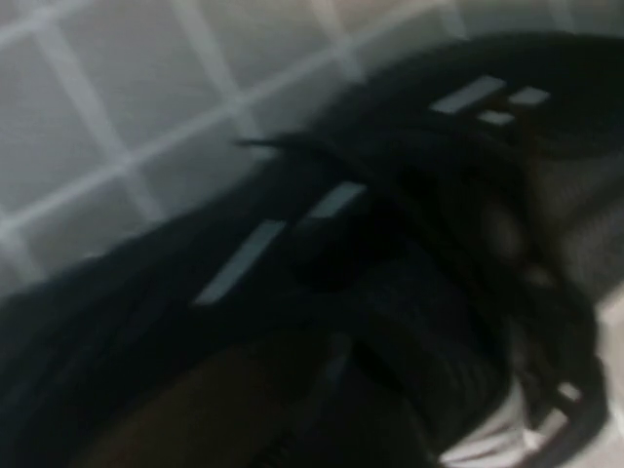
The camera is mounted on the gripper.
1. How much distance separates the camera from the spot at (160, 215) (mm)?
188 mm
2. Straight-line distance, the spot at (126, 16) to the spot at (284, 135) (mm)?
60 mm
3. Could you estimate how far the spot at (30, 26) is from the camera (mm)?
173 mm
